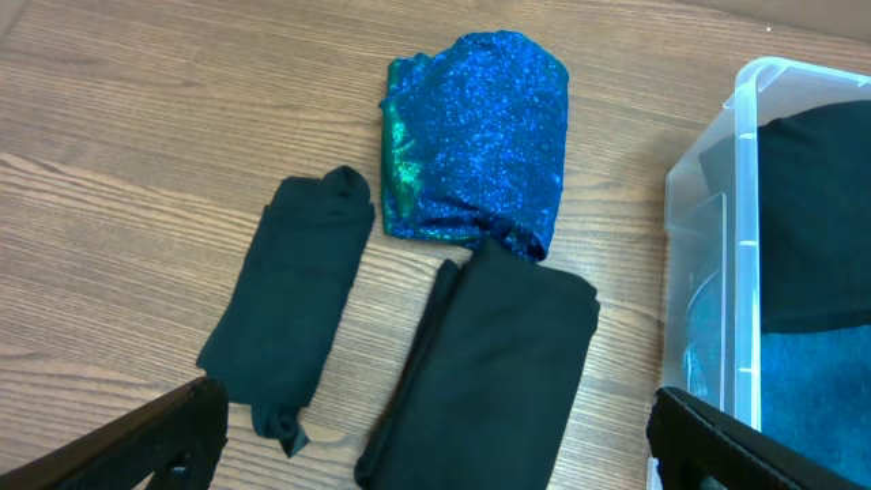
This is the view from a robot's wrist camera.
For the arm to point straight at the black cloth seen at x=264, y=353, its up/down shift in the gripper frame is 15.6 cm down.
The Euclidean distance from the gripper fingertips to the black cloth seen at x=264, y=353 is 29.0 cm.
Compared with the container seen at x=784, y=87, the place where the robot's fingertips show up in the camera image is lower.
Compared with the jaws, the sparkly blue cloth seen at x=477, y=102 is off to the right.
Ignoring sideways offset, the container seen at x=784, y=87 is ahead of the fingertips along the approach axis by 27.9 cm.
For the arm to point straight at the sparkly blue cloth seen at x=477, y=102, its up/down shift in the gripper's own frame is 1.7 cm up.
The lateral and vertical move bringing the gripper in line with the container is 26.2 cm right and 3.4 cm up.
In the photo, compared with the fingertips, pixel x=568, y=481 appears lower.
